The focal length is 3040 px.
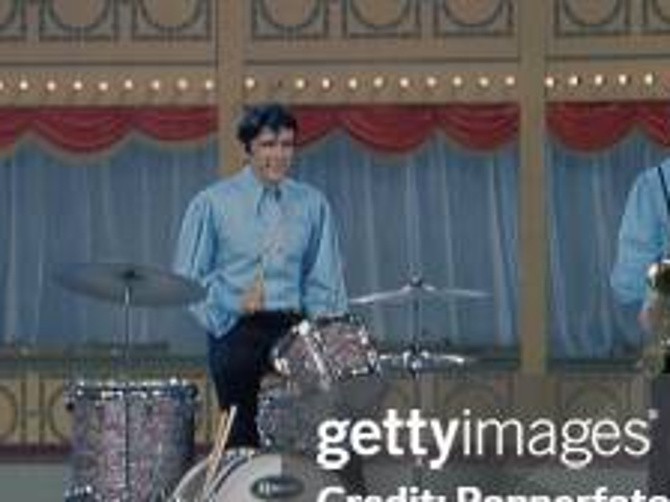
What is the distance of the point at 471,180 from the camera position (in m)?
19.8

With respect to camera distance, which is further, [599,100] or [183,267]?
[599,100]

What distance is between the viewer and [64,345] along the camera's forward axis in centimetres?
1974

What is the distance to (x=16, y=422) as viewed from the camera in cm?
1971

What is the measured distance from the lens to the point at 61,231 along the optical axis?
19876mm

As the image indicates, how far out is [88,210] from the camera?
19920 millimetres

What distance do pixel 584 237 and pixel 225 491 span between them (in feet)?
32.1

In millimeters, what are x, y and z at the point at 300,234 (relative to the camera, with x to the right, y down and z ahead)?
(-126, -60, 11145)

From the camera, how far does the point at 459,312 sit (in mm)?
19623

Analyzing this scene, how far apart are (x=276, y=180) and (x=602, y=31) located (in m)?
8.84

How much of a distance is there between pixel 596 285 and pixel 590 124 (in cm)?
103

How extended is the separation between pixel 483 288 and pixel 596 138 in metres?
1.20

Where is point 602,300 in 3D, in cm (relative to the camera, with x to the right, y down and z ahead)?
(170, 32, 1955)

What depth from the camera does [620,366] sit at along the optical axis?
19.5 m

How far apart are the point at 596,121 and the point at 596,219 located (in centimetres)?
63

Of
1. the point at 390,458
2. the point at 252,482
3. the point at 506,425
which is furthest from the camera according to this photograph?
the point at 506,425

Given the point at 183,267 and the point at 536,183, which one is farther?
the point at 536,183

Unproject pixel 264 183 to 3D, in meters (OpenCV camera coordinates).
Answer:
(-0.26, -0.25, 11.13)

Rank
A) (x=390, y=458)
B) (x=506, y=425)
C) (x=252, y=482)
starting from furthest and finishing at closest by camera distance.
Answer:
(x=506, y=425), (x=390, y=458), (x=252, y=482)

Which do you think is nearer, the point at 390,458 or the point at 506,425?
the point at 390,458

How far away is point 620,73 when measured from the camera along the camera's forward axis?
19558 millimetres

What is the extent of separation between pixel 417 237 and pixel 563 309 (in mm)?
1055

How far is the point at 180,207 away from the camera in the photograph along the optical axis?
786 inches
